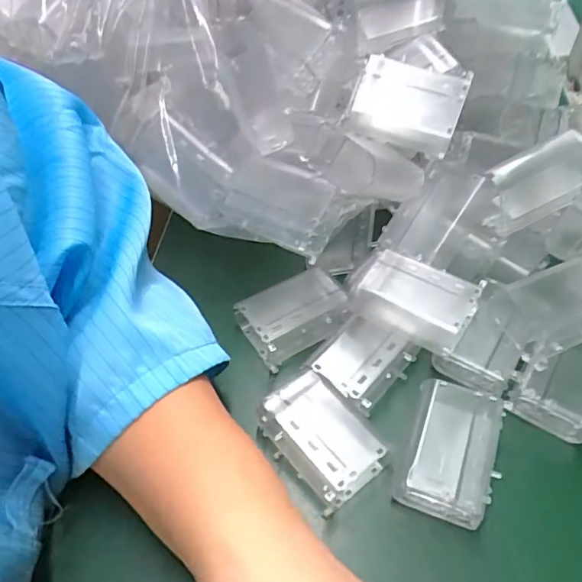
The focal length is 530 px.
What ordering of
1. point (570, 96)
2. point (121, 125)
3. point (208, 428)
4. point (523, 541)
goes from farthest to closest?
1. point (570, 96)
2. point (121, 125)
3. point (523, 541)
4. point (208, 428)

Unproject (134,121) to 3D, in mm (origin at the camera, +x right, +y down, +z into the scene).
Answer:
(-95, -102, 323)

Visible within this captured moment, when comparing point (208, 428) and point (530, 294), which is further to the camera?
point (530, 294)

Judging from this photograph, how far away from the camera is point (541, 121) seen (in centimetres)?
31.2

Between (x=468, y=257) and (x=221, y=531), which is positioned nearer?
(x=221, y=531)

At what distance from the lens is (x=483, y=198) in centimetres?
29.6

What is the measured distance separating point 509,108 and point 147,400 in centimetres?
25.2

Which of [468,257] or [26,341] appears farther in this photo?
[468,257]

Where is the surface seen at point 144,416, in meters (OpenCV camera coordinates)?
(-0.054, 0.046, 0.196)

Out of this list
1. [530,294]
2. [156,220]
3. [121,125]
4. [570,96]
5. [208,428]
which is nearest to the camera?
[208,428]

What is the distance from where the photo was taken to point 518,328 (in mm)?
272

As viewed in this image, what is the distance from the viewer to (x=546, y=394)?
250 mm

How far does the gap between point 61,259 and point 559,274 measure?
24.0 centimetres

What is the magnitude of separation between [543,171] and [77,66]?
26.7 centimetres

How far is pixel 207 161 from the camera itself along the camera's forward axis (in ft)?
0.933

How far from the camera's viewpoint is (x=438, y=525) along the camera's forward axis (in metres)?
0.236

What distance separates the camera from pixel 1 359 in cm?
17.6

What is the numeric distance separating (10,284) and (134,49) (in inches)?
7.98

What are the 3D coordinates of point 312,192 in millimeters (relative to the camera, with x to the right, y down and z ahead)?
(11, -50, 270)

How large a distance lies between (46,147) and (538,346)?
250 mm

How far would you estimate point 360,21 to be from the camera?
307 mm

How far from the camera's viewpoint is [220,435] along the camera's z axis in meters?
0.189

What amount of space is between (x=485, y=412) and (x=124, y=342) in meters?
0.163
